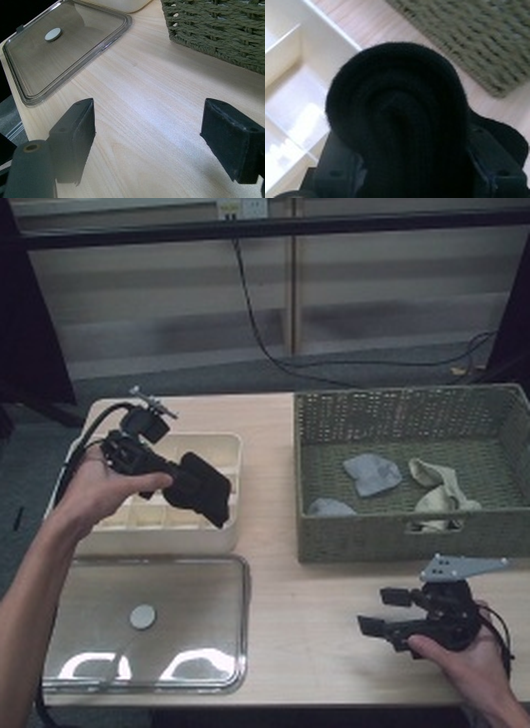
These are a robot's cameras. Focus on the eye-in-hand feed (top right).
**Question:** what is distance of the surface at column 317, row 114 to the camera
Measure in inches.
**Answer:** 9.8 in

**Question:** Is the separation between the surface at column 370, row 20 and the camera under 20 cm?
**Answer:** no

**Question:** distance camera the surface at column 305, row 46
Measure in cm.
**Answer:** 23.5 cm

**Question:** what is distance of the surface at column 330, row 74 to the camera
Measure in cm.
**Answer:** 24.1 cm

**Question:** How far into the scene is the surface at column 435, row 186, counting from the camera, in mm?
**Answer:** 81 mm

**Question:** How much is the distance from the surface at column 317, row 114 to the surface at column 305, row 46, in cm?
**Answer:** 5.1 cm

